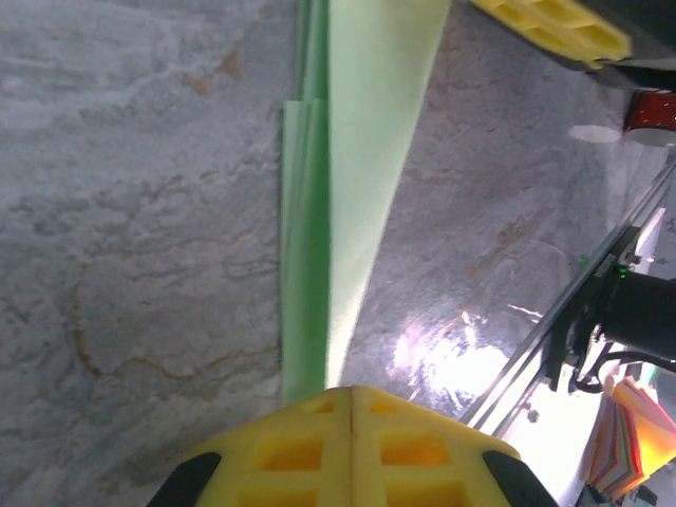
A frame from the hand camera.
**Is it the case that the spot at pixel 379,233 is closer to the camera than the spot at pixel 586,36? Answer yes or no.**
no

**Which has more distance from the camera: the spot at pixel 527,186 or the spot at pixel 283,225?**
spot at pixel 527,186

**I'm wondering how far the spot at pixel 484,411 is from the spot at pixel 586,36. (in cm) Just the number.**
19.5

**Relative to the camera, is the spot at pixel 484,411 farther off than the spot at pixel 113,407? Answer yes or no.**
yes

